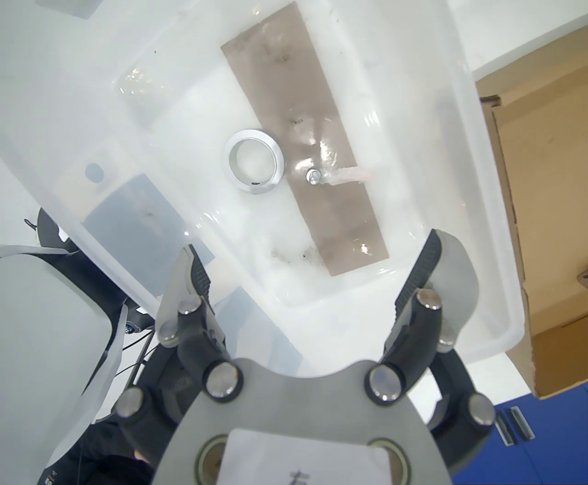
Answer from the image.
Input: Tell me which of the small bolt at (314, 175) and the flat brown strip at (302, 91) sits nearer to the lens.
Output: the flat brown strip
Input: Looking at this photo, is pixel (451, 87) farther from the camera than pixel (87, 30)? True or false?
Output: false
Input: In this picture, how far from the camera is pixel (297, 43)? Answer in cm.
Output: 15 cm
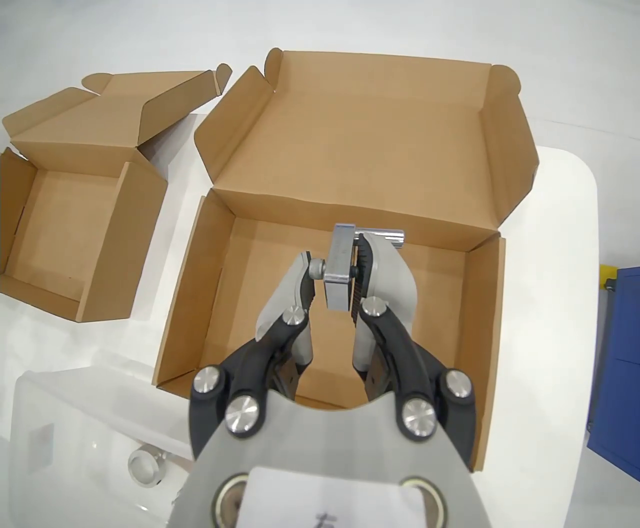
Input: Tell me which of pixel (580, 389) and pixel (570, 214) sits nearer to the lens.
Output: pixel (580, 389)
Input: Looking at this photo, is pixel (476, 375) farther from the camera than pixel (248, 263)? True or false?
Output: false
Input: In this picture, how far from the camera is pixel (440, 109)? Answer in cm.
Output: 31 cm
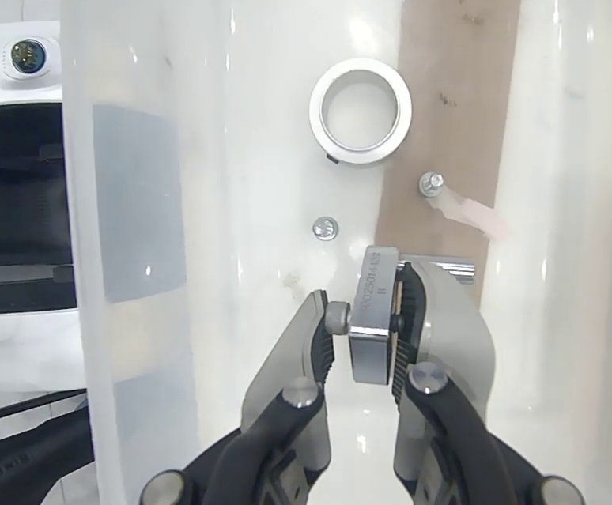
Input: Tell me which of pixel (77, 127) and pixel (259, 163) sits nearer to the lens.
Output: pixel (77, 127)
Input: Looking at this photo, is the brown strip at (460, 44) farther from the camera than pixel (510, 461)? True or false?
Output: true
Input: In this picture, how far from the camera is pixel (372, 192)? Answer in cm.
Output: 20 cm
